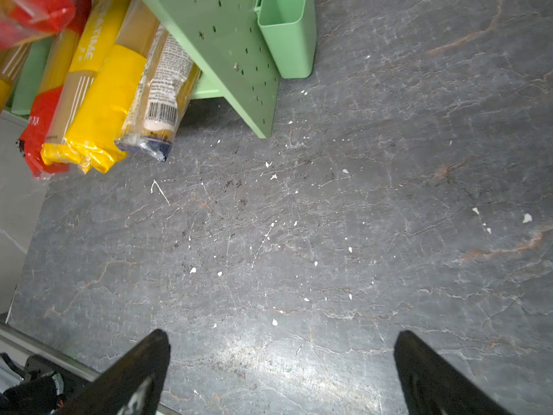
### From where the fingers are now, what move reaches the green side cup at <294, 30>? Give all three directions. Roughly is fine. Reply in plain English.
Relative to the gripper's fingertips, the green side cup at <294, 30> is positioned 0 inches to the right, 6 inches up and 12 inches forward.

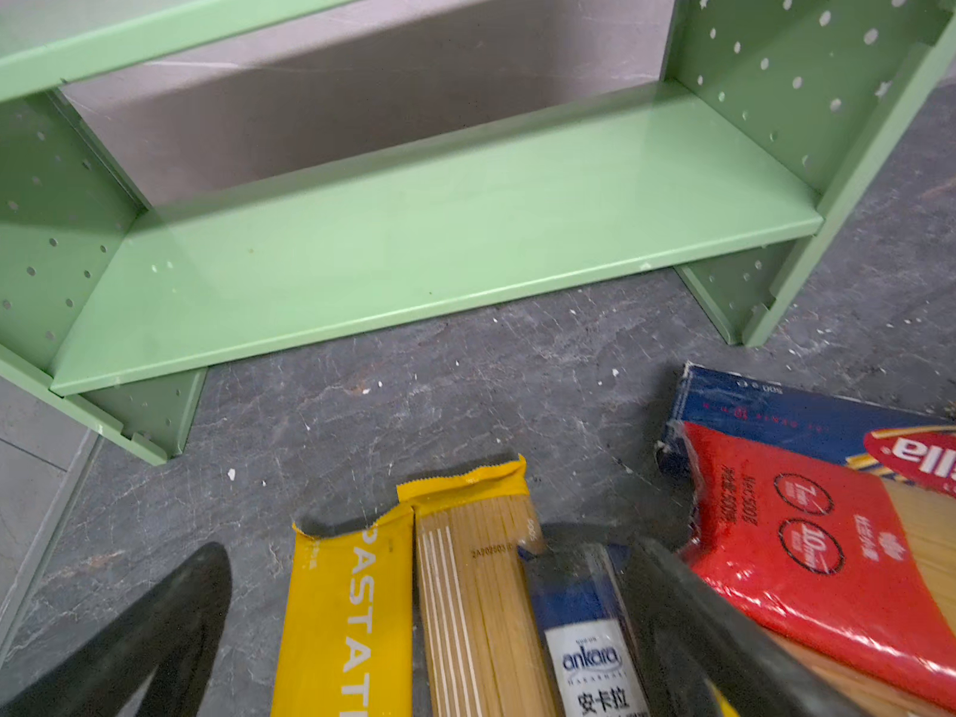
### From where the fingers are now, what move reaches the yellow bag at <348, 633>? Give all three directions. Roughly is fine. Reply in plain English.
Relative to the gripper's fingertips, the yellow bag at <348, 633> is positioned 2 inches to the left, 6 inches down and 3 inches forward.

